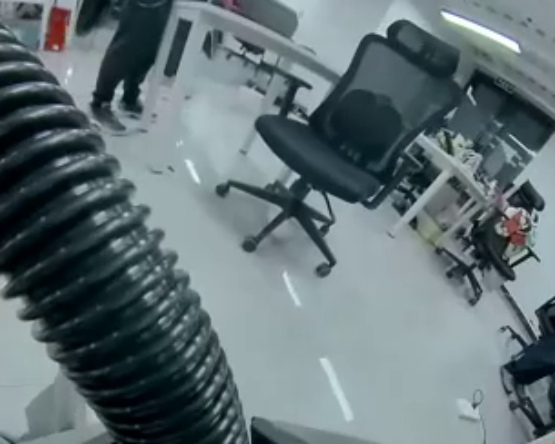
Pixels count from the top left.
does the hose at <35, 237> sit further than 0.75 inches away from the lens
Yes.

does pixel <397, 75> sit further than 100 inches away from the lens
No.

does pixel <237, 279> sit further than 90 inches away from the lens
No.

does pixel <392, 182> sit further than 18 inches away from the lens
Yes.

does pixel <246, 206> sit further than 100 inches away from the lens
No.

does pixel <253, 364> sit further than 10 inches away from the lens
Yes.

